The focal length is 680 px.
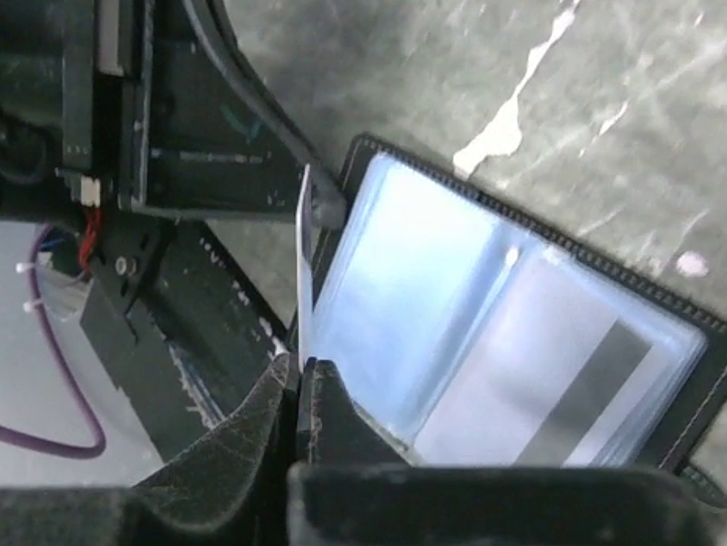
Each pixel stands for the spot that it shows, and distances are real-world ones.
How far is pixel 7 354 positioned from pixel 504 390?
1.494ft

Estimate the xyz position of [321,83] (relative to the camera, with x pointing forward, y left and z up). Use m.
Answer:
(0.308, 0.019, 0.085)

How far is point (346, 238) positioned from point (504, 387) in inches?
3.56

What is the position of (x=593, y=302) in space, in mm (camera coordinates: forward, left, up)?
(215, -72, -9)

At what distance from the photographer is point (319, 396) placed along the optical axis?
0.115 metres

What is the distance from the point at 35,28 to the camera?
234 millimetres

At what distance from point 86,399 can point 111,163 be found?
245mm

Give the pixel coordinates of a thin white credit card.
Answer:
(302, 255)

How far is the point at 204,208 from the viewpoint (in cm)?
26.6

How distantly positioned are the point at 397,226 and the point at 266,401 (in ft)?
0.528

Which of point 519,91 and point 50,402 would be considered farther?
point 50,402

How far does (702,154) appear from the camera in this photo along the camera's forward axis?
20.4cm

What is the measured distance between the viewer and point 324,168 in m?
0.275

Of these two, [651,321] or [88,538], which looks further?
[651,321]

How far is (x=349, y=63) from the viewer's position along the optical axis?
296 millimetres

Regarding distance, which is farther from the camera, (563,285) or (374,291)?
(374,291)

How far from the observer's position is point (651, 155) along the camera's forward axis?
8.41 inches

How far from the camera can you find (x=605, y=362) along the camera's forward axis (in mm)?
213
